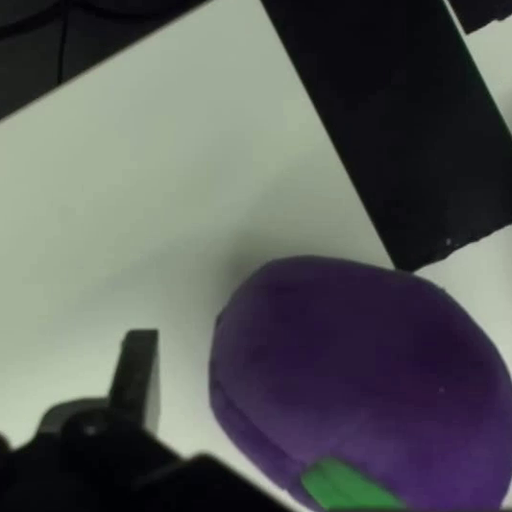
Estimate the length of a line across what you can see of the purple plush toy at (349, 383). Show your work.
Actual size ≈ 7.7 cm
Endpoints: (208, 383), (511, 383)
Apparent size = 511 - 208 = 303 px
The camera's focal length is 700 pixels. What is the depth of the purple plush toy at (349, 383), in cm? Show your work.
Depth = focal length * actual size / apparent size = 700 * 7.7 / 303 = 17.8 cm
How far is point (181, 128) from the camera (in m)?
0.223
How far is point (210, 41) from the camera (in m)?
0.221
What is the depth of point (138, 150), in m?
0.225
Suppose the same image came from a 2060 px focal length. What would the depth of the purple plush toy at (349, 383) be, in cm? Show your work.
Depth = focal length * actual size / apparent size = 2060 * 7.7 / 303 = 52.3 cm
